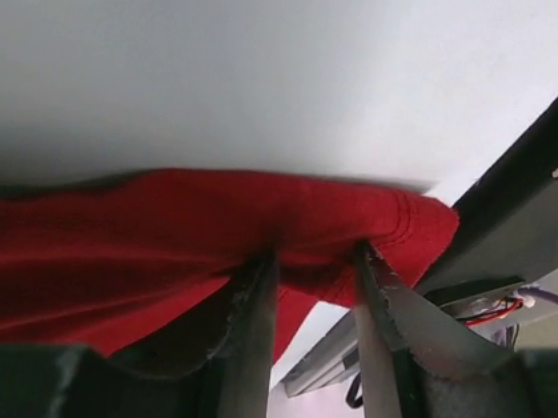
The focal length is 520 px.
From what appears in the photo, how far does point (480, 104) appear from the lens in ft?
0.38

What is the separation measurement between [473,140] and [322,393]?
0.59m

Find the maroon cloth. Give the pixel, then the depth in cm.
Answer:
(89, 242), 10.5 cm

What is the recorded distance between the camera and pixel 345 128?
0.11 m

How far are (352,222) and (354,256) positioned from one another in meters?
0.01

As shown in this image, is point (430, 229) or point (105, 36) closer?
point (105, 36)

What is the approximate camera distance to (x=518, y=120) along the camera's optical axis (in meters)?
0.13

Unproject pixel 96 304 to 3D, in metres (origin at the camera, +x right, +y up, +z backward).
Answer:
(-0.041, -0.021, -0.121)

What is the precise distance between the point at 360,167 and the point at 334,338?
249mm

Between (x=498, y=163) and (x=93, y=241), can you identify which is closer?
(x=93, y=241)

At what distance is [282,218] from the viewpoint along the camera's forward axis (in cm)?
12.4

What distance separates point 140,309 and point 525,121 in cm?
11.2

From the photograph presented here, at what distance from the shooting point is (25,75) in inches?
3.01

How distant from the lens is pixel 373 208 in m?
0.14

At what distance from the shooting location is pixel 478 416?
0.140 ft

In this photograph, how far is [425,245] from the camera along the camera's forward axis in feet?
0.52

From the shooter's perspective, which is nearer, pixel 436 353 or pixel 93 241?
pixel 436 353

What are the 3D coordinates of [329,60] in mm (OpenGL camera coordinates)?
(9, 27, -90)
